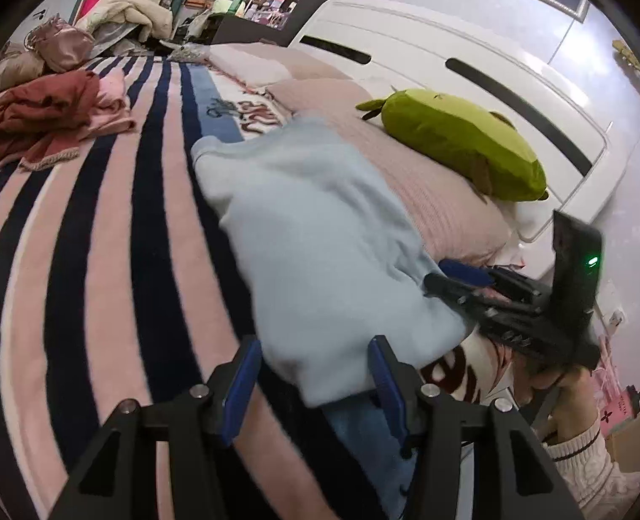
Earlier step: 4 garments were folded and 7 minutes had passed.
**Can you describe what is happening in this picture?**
Black grippers, one of them held by a hand, are around a light blue cloth on a bed with a striped cover, pink pillows and a green plush toy.

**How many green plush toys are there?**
Just one

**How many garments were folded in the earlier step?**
In the earlier step, 4 garments were folded.

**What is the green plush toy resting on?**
It is resting on a pink pillow.

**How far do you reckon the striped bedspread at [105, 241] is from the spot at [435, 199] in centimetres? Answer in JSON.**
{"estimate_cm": 35.3}

